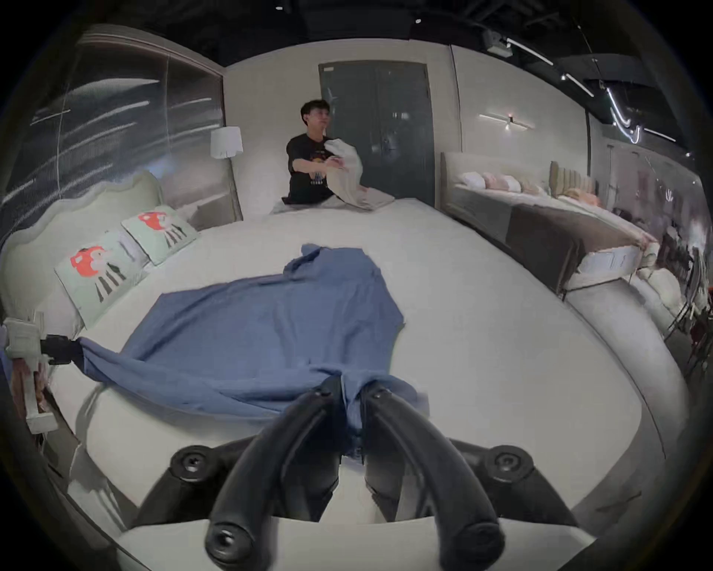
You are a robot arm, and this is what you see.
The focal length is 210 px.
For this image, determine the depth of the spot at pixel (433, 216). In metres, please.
0.876
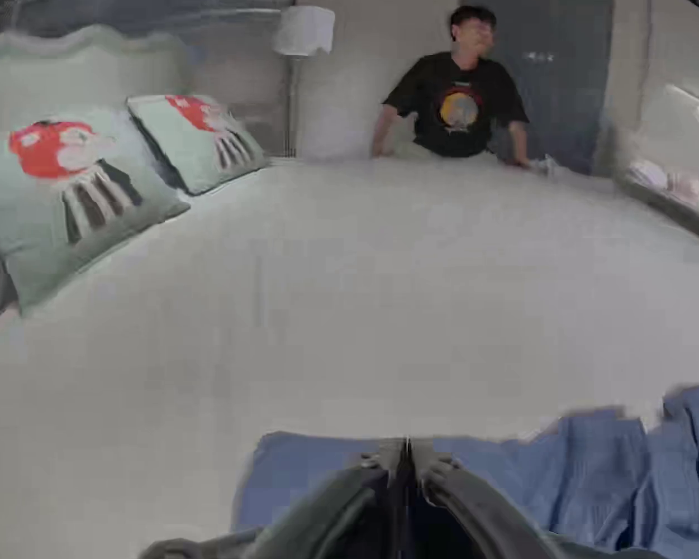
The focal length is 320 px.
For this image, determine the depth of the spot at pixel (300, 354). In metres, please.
0.246
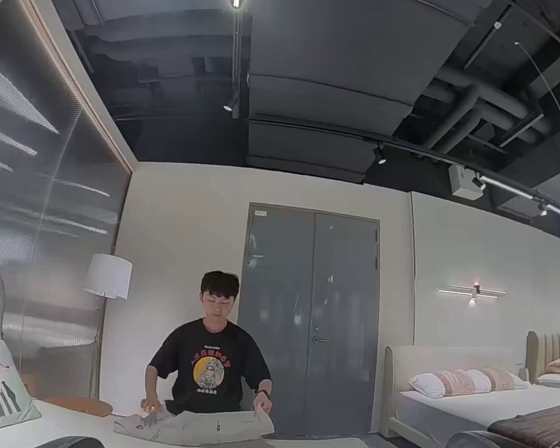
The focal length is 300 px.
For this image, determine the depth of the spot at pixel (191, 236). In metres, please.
2.957
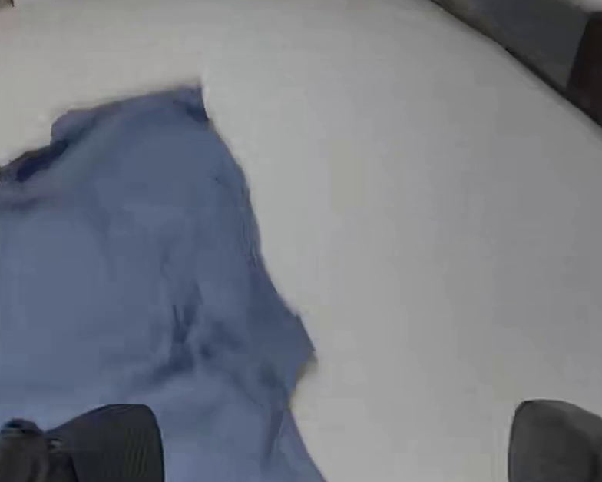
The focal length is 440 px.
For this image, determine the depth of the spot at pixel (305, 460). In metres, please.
0.188
